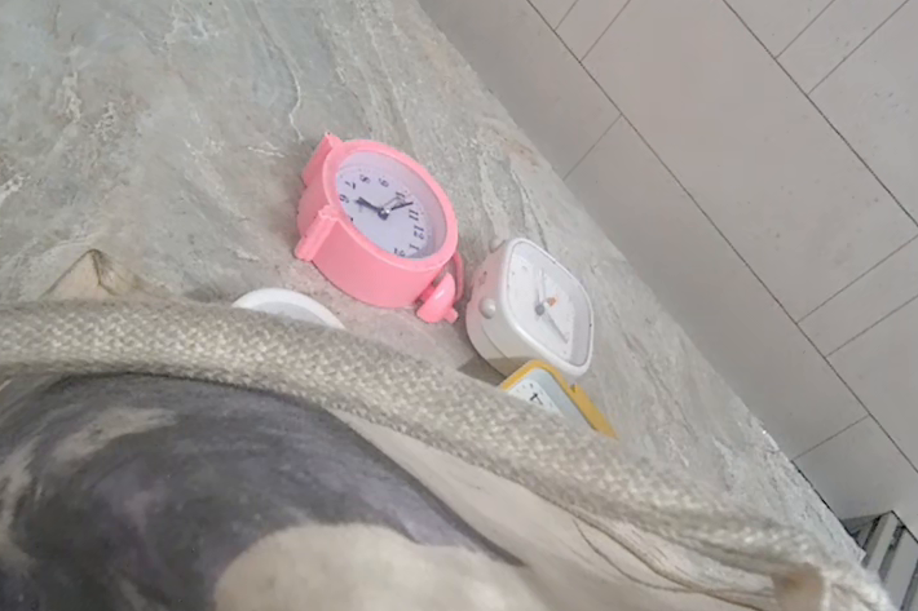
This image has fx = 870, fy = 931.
Width of the pink clock at (376, 230) please. Answer in meters.
From the image, the width of the pink clock at (376, 230) is estimated at 0.108 m.
What's the straight distance from the white round-cornered alarm clock at (532, 322) over to the pink clock at (376, 230) (meters)?
The vector from the white round-cornered alarm clock at (532, 322) to the pink clock at (376, 230) has a length of 0.121 m.
What depth does the camera see the pink clock at (376, 230) at (meters)?
The estimated depth of the pink clock at (376, 230) from the camera is 0.570 m.
